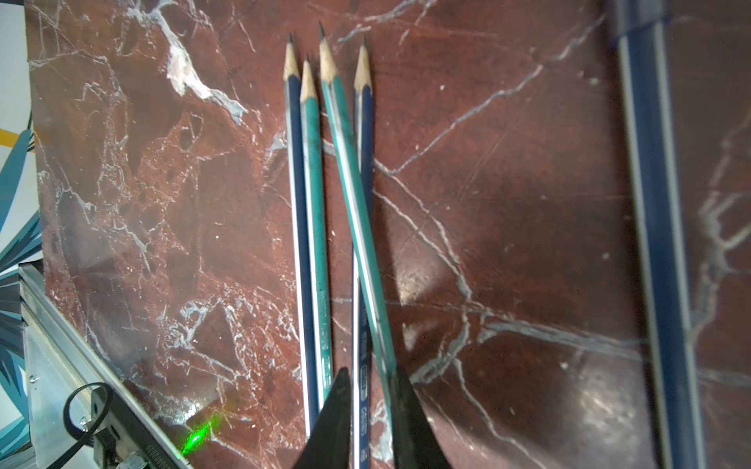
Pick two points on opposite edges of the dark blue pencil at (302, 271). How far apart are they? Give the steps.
True size ~ 12.8 cm
Edges: (289, 36), (311, 430)
Size in pixels = sqrt((311 - 289)**2 + (430 - 36)**2) = 395 px
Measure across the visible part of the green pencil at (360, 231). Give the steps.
True size ~ 12.8 cm
Edges: (321, 26), (389, 383)
Size in pixels = sqrt((389 - 321)**2 + (383 - 26)**2) = 363 px
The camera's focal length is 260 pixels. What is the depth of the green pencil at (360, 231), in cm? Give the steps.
Distance = focal length * true size / size in pixels = 260 * 12.8 / 363 = 9.2 cm
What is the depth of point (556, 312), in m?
0.080
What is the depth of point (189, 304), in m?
0.169
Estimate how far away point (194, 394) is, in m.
0.181
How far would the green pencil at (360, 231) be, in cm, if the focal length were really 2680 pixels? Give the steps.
Distance = focal length * true size / size in pixels = 2680 * 12.8 / 363 = 94.5 cm
